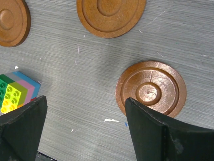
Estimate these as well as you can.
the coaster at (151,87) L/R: right
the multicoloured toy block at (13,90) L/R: left
